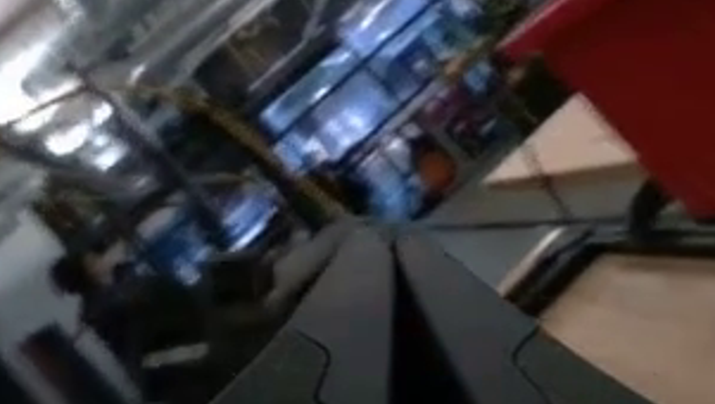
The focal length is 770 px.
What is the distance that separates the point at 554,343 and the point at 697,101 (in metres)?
0.485

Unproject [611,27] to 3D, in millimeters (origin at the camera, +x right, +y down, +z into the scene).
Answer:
(169, -117, 515)

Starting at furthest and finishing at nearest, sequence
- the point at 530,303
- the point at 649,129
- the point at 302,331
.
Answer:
1. the point at 530,303
2. the point at 649,129
3. the point at 302,331

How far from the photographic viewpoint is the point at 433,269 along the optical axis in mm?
92

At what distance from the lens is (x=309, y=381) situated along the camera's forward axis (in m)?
0.066

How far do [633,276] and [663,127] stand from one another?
200 millimetres

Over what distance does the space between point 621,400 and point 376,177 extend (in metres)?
5.720

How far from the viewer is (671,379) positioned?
1.782 ft

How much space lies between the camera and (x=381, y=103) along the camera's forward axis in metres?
5.851

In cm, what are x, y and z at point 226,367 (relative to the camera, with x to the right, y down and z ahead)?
(-10.0, 12.4, 59.8)

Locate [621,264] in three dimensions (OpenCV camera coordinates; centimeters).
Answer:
(24.9, 5.8, 75.6)

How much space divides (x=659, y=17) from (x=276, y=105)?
17.963 ft

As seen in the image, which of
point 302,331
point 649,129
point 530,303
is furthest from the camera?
point 530,303

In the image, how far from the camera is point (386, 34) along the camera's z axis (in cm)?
586.3

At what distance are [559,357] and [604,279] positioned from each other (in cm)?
72.4

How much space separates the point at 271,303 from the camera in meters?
0.667

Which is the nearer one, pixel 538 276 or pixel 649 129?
pixel 649 129

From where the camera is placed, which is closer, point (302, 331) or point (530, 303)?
point (302, 331)

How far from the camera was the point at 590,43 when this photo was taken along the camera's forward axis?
0.548m

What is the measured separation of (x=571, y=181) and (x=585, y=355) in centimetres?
40.9

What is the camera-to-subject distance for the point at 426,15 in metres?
5.877

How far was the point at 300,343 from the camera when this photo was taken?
0.240 ft
